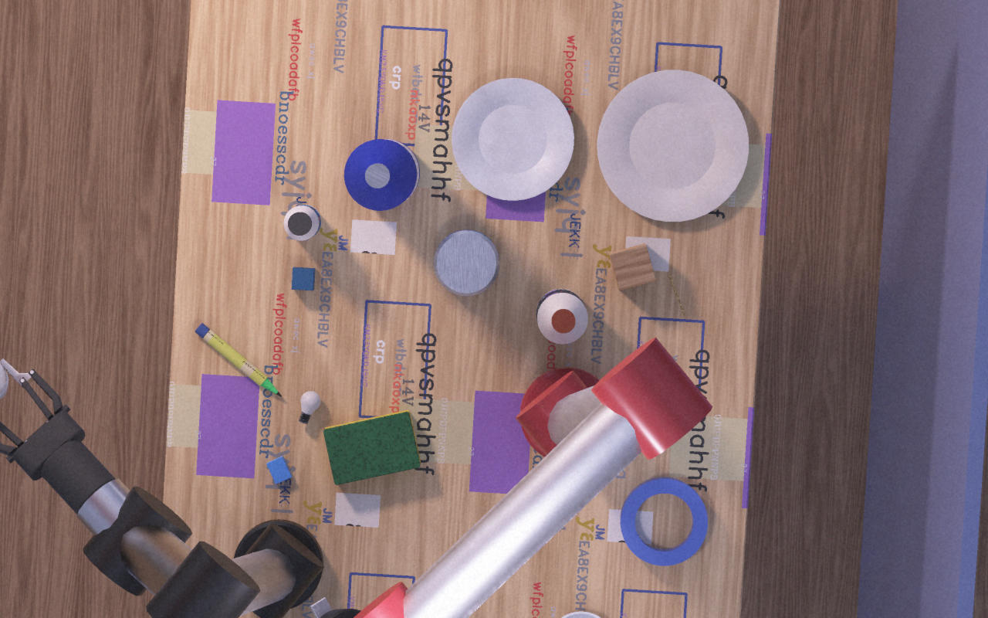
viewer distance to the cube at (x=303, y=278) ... 4.31 m
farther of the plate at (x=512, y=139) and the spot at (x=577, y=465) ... the plate at (x=512, y=139)
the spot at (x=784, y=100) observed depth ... 5.25 m
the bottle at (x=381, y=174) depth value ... 4.02 m
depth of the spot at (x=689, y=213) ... 4.32 m
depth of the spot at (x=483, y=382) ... 4.35 m
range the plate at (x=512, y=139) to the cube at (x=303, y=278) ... 0.33 m
